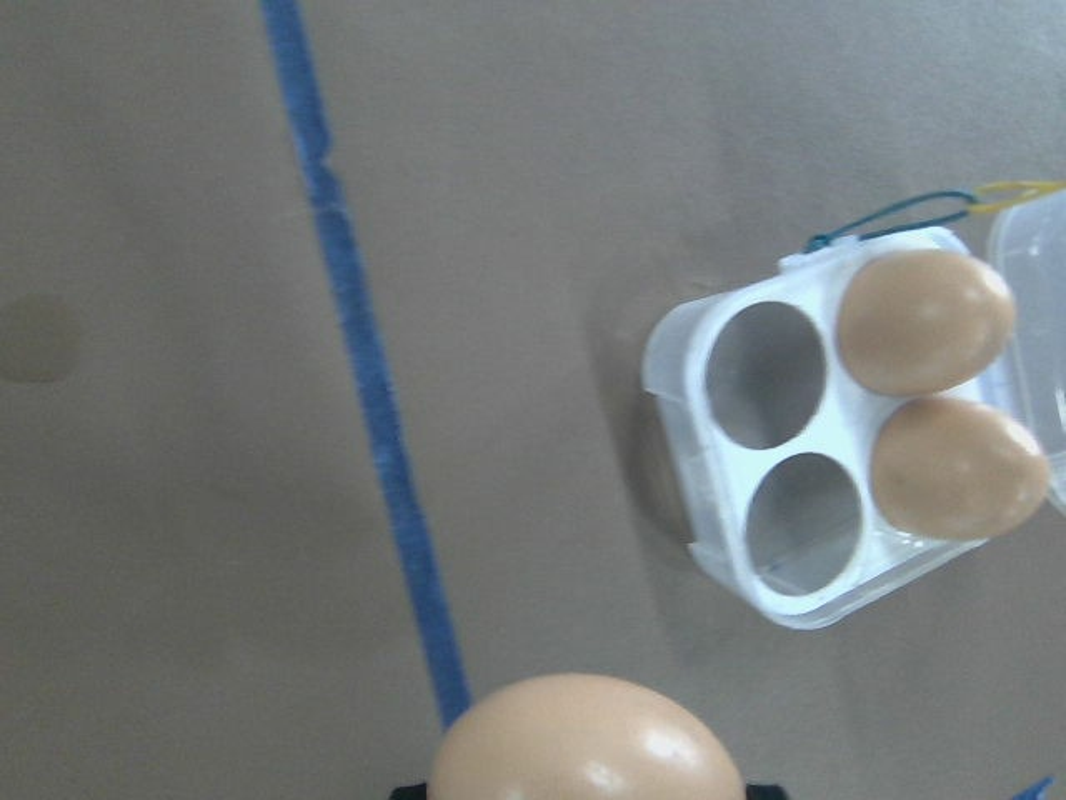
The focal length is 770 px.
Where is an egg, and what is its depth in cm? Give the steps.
Pixel: (557, 737)
Endpoints: (445, 736), (715, 736)
Size in pixels = 715 - 445 = 270 px
Real size ~ 4.9 cm
Distance = focal length * real size / size in pixels = 770 * 4.9 / 270 = 14.0 cm
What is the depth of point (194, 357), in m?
0.204
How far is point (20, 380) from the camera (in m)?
0.192
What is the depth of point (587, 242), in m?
0.236
